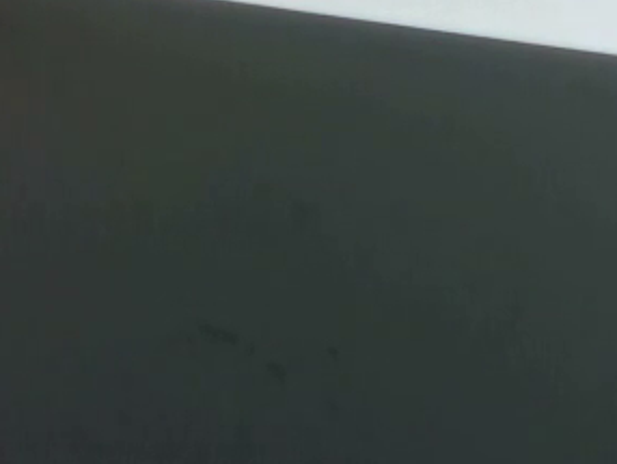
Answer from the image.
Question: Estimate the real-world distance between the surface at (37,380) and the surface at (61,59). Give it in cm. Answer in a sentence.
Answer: My estimate is 17.7 centimetres.

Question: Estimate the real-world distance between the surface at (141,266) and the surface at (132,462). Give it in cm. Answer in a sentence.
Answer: My estimate is 8.6 centimetres.

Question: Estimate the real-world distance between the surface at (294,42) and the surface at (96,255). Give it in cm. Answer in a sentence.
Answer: My estimate is 16.7 centimetres.

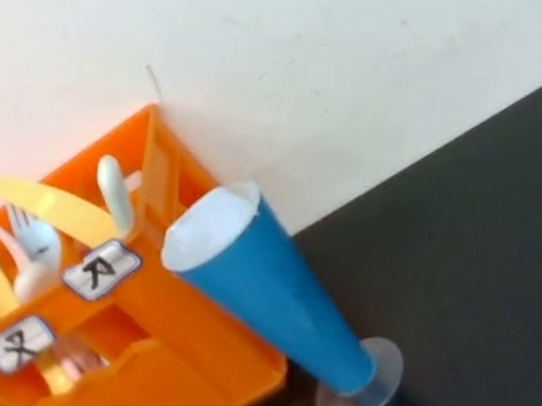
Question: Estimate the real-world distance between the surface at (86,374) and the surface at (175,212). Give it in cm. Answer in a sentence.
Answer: My estimate is 10.0 centimetres.

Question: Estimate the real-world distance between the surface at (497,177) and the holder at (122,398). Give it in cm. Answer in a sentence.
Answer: My estimate is 24.8 centimetres.

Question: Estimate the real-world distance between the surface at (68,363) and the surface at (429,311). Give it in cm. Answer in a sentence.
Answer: My estimate is 19.7 centimetres.

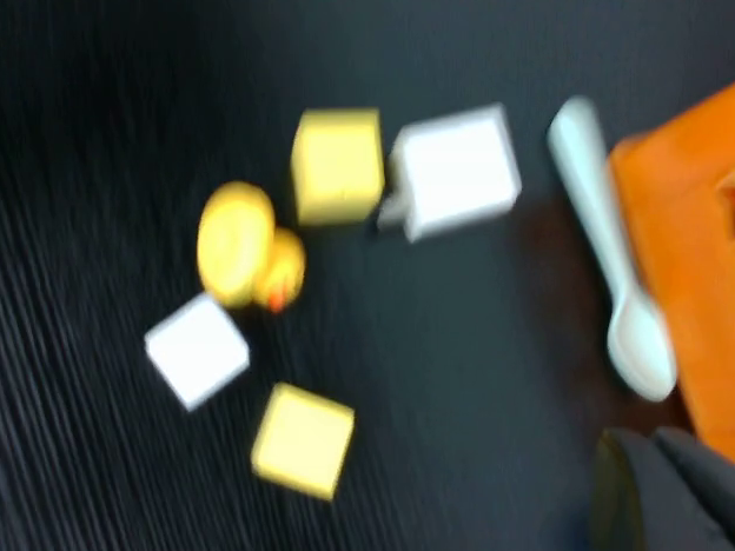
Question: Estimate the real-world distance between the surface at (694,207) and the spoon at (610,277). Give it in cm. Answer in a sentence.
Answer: My estimate is 6.3 centimetres.

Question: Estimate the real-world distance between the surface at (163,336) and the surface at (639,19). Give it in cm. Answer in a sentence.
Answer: My estimate is 33.2 centimetres.

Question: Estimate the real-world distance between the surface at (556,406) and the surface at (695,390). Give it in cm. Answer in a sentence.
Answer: My estimate is 8.1 centimetres.

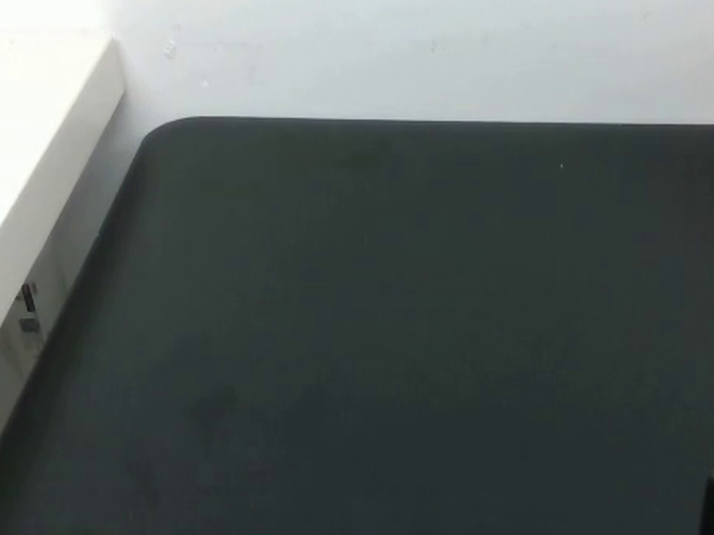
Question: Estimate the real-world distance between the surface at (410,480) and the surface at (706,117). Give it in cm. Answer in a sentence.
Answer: My estimate is 31.1 centimetres.

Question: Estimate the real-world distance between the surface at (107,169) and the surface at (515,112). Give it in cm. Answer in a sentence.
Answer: My estimate is 24.2 centimetres.

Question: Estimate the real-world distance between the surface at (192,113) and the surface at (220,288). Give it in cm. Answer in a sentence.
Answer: My estimate is 16.9 centimetres.

